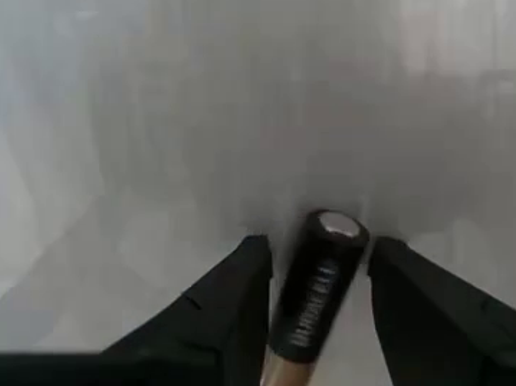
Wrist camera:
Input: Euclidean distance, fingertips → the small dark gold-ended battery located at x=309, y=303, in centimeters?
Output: approx. 1.7 cm
